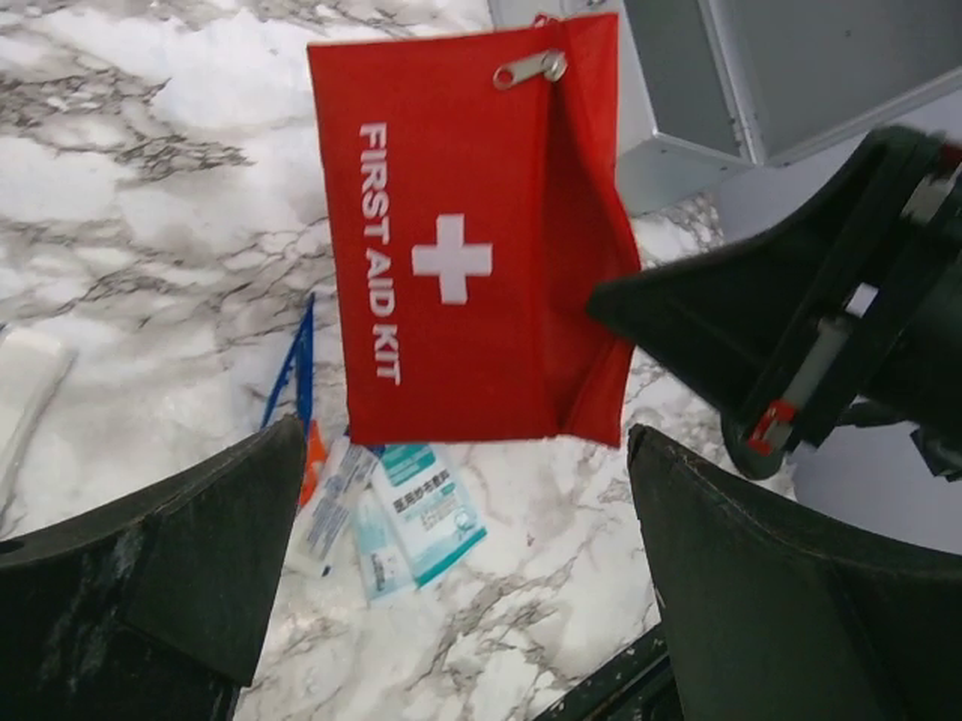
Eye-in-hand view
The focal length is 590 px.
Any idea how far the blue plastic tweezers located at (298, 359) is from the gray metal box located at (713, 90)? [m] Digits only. 0.437
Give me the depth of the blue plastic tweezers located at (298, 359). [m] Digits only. 0.330
